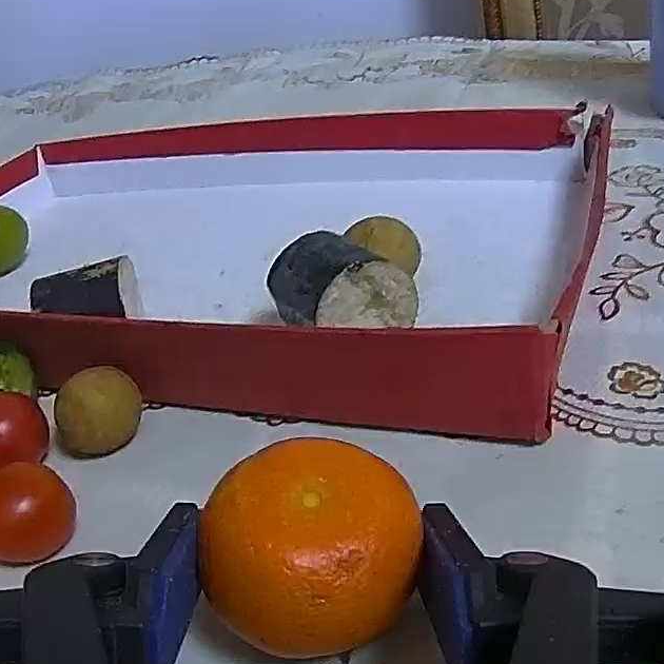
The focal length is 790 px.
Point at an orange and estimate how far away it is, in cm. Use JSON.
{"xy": [309, 532], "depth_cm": 12.1}
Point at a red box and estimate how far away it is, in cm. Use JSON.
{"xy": [503, 194], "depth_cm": 33.9}
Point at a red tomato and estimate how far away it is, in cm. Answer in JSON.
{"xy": [22, 518], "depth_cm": 18.1}
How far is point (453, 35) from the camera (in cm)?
100.0
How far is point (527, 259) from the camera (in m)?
0.29
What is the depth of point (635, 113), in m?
0.44
